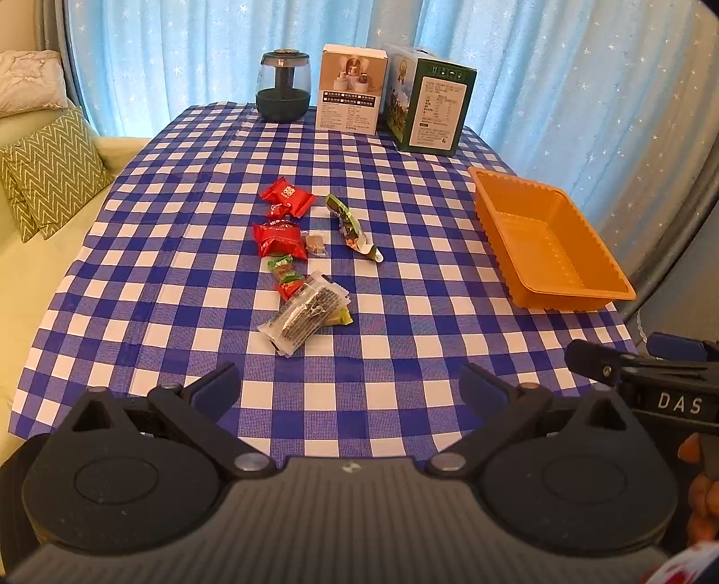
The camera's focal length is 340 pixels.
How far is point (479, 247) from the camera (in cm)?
46.4
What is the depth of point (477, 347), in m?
0.344
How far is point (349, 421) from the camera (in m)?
0.275
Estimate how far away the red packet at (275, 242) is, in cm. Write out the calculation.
Physical size: about 5.3 cm
Endpoints: (258, 247), (301, 237)
Apparent size = sqrt((301 - 258)^2 + (247 - 237)^2) = 44 px
Depth = focal length * physical size / apparent size = 340 * 5.3 / 44 = 41.0 cm
